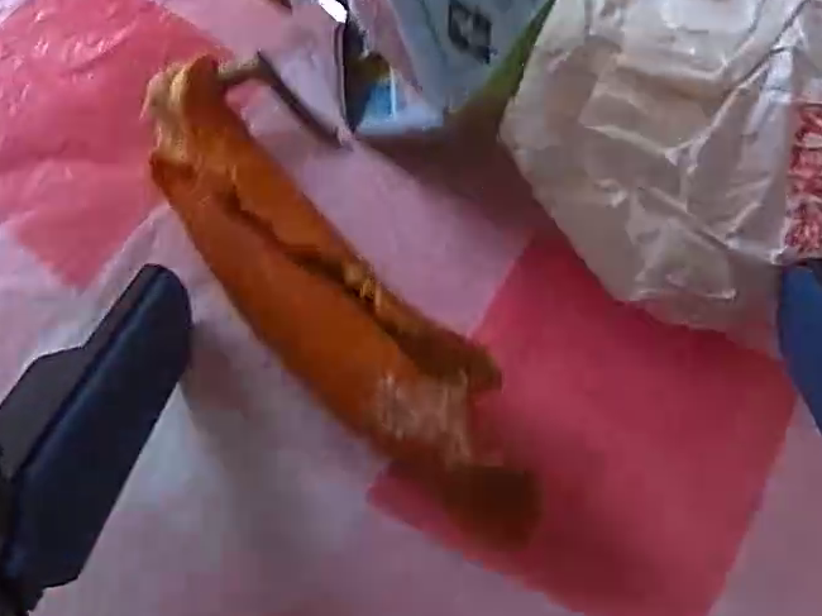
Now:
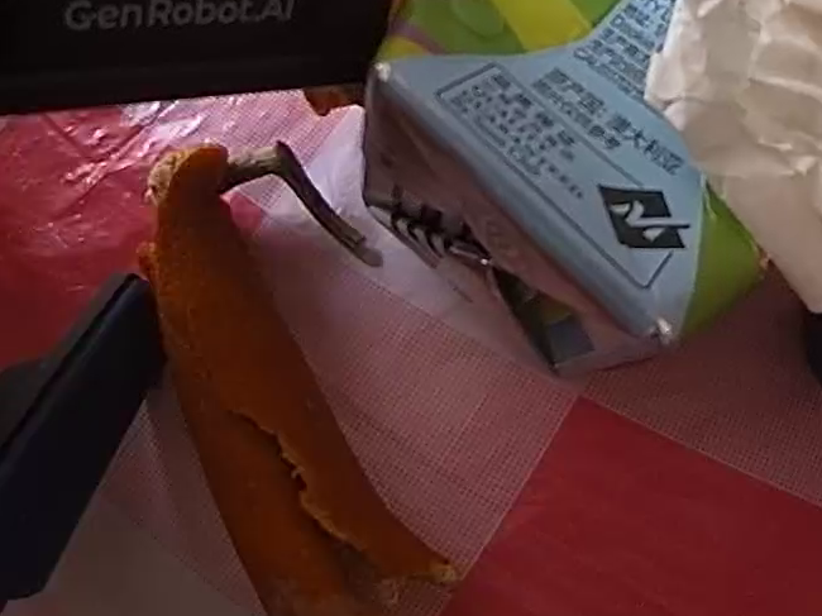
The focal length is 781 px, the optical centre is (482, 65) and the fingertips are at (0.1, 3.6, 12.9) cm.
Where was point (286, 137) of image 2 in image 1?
[262, 44]
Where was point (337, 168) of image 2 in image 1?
[305, 74]
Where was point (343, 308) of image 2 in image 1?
[322, 177]
